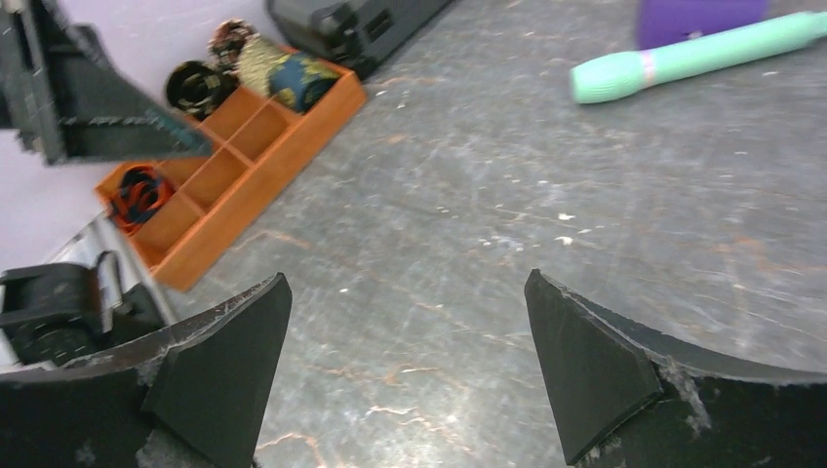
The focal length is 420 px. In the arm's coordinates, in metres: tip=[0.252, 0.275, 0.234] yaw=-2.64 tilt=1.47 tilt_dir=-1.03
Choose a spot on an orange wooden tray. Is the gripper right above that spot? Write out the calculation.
Orange wooden tray: at (239, 189)
Going straight down, the gripper lands at: (503, 405)
Offset right in the picture ≈ -0.278 m
Offset up in the picture ≈ 0.253 m
Picture right, in the arm's axes = (cos(yaw), sin(yaw)) = (cos(-2.64), sin(-2.64)) = (-0.877, -0.481)
Picture up, in the arm's axes = (-sin(yaw), cos(yaw)) = (0.481, -0.877)
Move = offset right × picture right + offset up × picture up = -0.278 × (-0.877, -0.481) + 0.253 × (0.481, -0.877) = (0.365, -0.088) m
Target = tip + move = (0.252, 0.275) + (0.365, -0.088) = (0.617, 0.187) m
Length of the move = √(0.365² + (-0.088)²) = 0.375 m
Lined up (within 0.02 m)? 0.375 ≥ 0.02, so no
